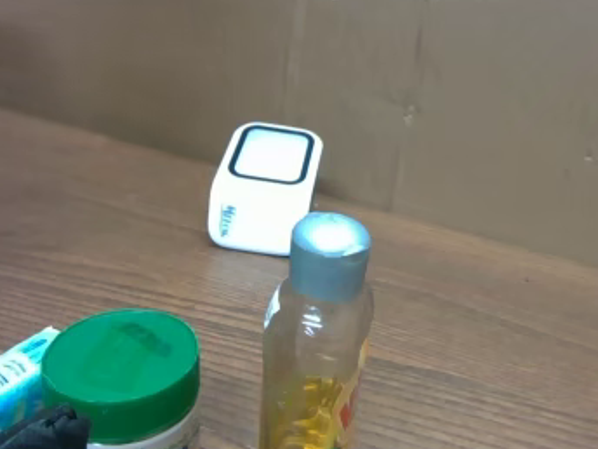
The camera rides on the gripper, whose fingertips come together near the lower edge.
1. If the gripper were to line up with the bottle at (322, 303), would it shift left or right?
Left
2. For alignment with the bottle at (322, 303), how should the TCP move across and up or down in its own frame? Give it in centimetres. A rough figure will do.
Left: 2 cm, down: 5 cm
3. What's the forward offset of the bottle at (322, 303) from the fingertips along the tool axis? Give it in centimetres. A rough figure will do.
11 cm
